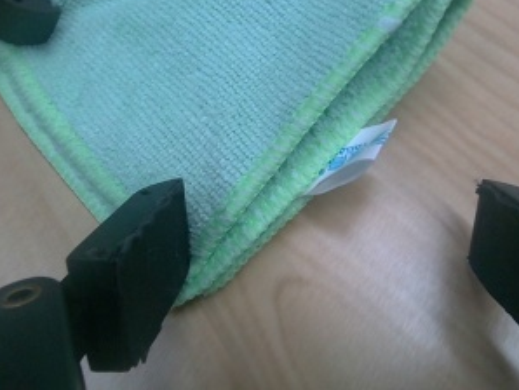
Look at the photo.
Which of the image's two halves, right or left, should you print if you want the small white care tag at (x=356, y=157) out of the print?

left

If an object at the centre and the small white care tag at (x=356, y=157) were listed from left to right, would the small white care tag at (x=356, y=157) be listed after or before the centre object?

after

